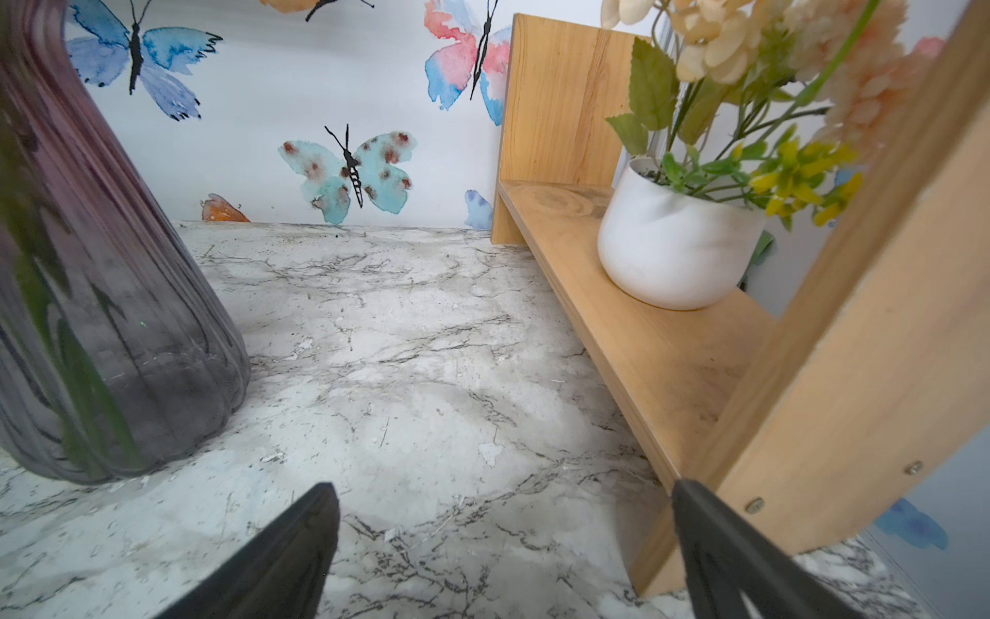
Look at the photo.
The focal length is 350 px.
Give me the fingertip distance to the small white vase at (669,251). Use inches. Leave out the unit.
6.8
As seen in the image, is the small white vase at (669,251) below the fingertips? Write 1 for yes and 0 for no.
0
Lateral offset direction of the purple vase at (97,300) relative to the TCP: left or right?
left
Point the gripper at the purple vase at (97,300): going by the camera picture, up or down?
up
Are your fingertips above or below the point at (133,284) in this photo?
below
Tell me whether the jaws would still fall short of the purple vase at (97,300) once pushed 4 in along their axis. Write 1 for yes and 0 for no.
0
